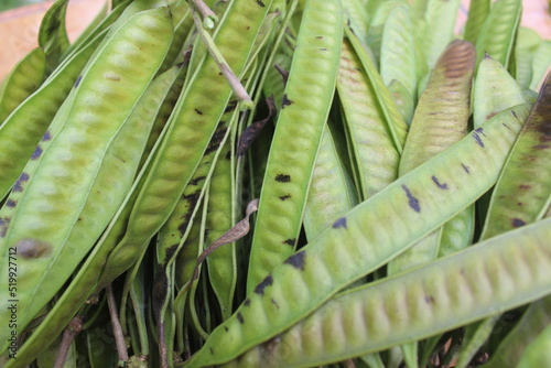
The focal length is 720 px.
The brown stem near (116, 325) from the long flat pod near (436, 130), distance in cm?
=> 13.1 cm
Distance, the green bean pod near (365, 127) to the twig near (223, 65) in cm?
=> 5.9 cm
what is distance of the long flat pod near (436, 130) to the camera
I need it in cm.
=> 26.1 cm
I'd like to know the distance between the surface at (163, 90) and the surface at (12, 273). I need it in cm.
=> 8.3 cm
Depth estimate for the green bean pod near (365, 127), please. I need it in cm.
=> 26.3 cm
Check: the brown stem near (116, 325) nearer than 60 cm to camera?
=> yes
